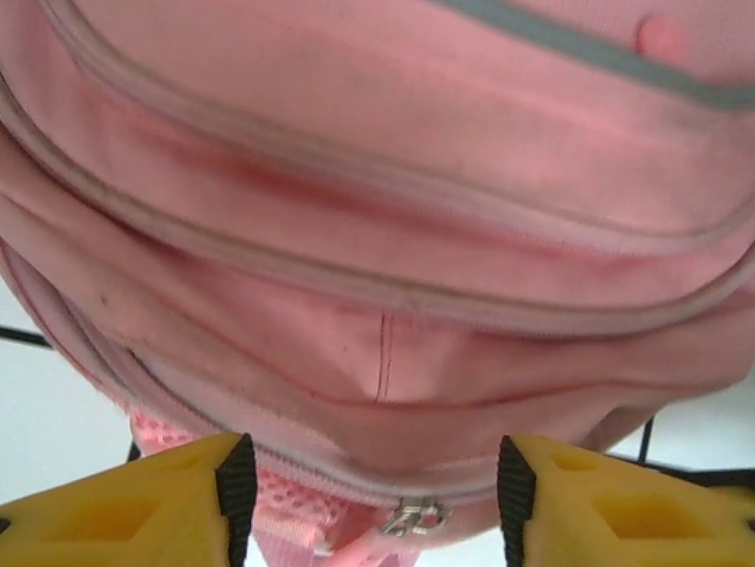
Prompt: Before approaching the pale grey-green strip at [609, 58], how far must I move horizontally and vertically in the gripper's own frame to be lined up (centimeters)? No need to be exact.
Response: 7 centimeters right, 5 centimeters up

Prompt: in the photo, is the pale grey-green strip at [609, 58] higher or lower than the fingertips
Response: higher

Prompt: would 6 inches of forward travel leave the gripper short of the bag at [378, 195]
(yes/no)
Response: no

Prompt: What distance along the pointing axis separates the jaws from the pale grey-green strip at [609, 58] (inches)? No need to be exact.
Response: 4 inches

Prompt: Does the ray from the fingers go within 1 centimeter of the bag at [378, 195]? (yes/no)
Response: no

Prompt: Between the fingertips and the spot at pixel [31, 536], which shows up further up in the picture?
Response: the fingertips

